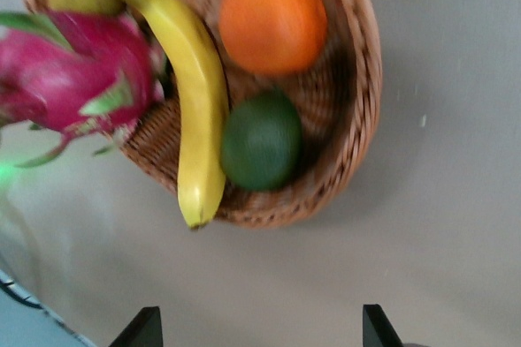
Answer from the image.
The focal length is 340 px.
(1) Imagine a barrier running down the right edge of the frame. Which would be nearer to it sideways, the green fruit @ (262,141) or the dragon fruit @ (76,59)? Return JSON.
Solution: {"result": "the green fruit"}
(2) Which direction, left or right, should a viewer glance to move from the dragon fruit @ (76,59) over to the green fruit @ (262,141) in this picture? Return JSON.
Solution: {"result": "right"}
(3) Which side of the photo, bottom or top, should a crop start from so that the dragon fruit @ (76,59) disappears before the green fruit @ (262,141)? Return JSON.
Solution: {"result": "top"}
